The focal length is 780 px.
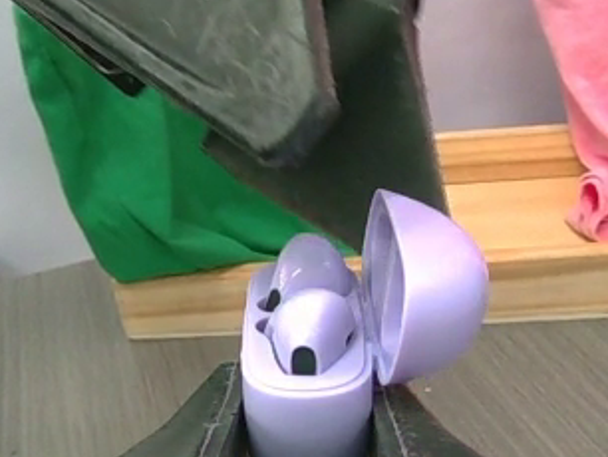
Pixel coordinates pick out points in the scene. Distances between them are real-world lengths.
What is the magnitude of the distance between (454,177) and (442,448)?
0.645m

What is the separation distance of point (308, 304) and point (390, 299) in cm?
1.3

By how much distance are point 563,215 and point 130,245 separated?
36.1cm

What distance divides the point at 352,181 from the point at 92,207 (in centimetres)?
35.6

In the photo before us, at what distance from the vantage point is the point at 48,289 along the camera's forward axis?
26.08 inches

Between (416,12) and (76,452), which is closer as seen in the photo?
(416,12)

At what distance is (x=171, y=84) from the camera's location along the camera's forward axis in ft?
0.384

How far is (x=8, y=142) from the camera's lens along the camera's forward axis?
2.327ft

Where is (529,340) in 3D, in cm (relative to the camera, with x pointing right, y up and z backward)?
(15.1, -7.6, -51.6)

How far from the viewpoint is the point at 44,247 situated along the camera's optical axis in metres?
0.757

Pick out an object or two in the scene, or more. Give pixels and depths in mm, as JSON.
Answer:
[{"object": "charging case", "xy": [301, 430], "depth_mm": 111}]

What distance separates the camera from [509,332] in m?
0.528

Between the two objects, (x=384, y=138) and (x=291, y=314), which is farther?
(x=384, y=138)

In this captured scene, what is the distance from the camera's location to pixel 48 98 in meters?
0.471

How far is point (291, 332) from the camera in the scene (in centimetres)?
11.6

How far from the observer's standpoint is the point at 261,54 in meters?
0.113

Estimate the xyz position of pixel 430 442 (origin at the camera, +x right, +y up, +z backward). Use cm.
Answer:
(1.7, -2.8, -10.0)

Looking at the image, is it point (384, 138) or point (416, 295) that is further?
point (384, 138)
